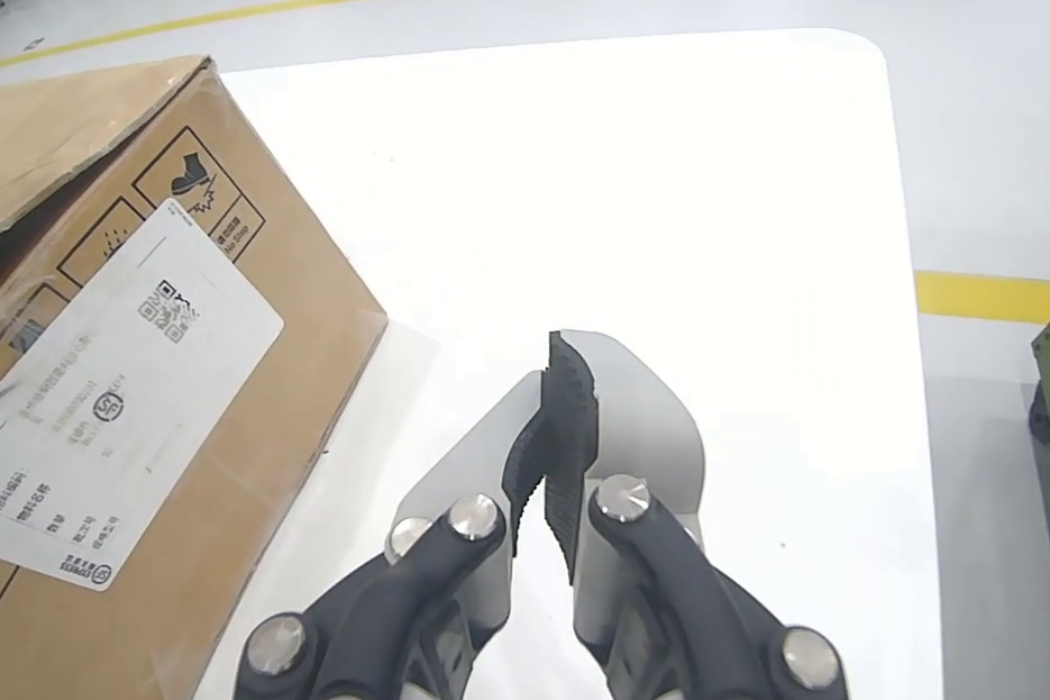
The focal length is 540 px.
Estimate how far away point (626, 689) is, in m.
0.088
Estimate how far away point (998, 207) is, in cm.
102.9
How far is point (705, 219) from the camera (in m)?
0.325
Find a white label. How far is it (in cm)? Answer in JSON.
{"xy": [82, 400], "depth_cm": 18.1}
